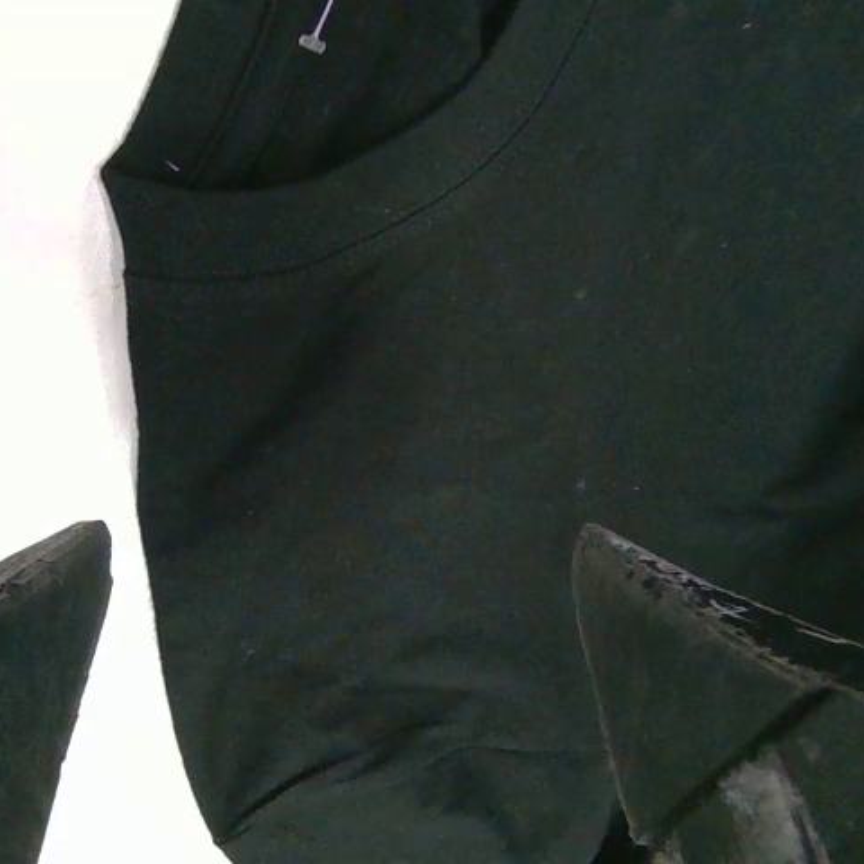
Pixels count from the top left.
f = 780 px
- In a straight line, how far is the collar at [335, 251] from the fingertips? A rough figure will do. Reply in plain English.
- 7 centimeters from the fingertips.
